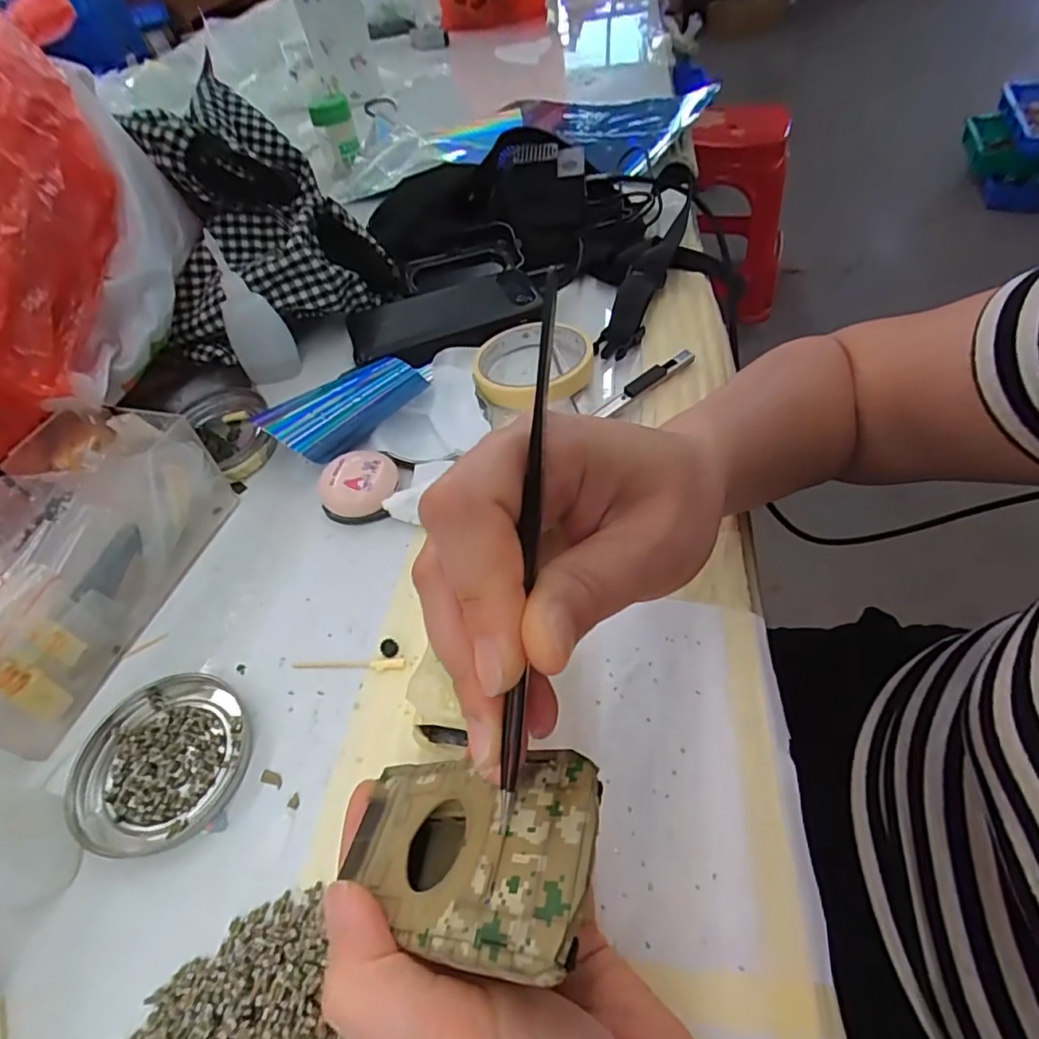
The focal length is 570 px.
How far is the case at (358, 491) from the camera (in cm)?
36.1
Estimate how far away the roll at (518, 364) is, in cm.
42.5
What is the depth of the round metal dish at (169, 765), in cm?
27.1
